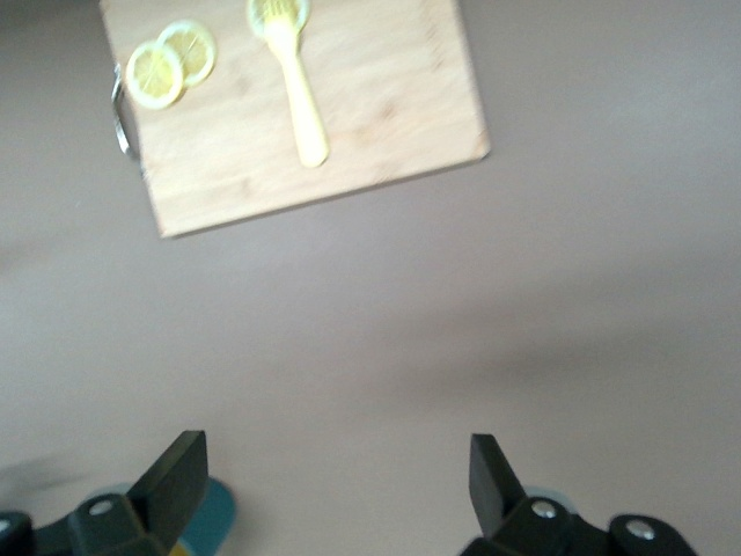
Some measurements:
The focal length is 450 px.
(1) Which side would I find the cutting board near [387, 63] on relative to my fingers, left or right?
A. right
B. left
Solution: A. right
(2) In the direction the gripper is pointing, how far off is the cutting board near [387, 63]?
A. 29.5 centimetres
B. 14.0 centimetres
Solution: A. 29.5 centimetres
